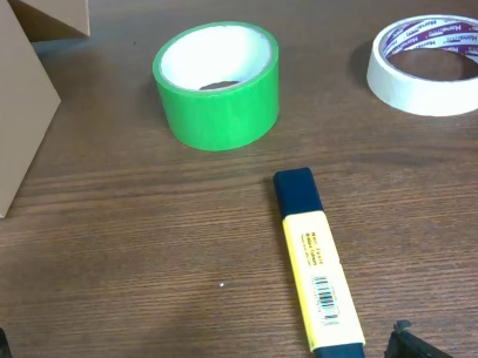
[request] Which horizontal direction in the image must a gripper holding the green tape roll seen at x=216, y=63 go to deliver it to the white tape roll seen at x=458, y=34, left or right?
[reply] Right
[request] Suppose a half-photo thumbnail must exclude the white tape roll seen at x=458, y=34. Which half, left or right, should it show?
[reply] Left
